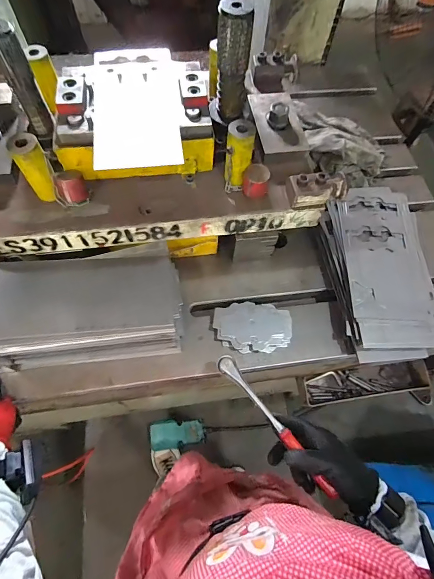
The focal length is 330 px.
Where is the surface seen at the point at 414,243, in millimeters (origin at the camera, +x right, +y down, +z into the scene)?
(364, -85, 601)

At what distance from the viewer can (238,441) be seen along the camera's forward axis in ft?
4.252

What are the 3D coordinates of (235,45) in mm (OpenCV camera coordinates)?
(25, -328, 445)

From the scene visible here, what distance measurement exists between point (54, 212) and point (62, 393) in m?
0.287

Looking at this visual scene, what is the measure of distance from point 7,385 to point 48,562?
1094 mm

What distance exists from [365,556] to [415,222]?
582 millimetres

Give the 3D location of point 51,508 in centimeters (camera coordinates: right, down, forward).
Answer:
(-62.7, 83.2, 125.5)

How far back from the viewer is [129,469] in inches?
50.79

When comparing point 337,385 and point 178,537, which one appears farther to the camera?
point 337,385

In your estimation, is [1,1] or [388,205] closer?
[388,205]

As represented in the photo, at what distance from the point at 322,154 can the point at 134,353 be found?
22.77 inches

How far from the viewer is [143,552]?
0.480m

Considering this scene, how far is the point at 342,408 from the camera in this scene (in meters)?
1.599

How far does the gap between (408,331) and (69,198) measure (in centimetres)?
57.6

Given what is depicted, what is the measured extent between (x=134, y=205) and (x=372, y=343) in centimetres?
44.1

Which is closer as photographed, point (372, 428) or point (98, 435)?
point (98, 435)

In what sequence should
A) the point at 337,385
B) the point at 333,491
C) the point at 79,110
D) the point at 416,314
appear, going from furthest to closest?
the point at 337,385 → the point at 416,314 → the point at 79,110 → the point at 333,491

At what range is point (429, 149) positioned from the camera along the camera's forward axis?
7.403 ft

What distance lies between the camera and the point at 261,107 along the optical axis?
0.597 m

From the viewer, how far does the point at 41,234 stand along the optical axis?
50.5 centimetres

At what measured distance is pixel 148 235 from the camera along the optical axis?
0.536 meters

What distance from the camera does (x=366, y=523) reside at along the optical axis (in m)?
0.362

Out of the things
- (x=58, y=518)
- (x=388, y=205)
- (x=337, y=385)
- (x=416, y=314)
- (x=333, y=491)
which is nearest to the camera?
(x=333, y=491)
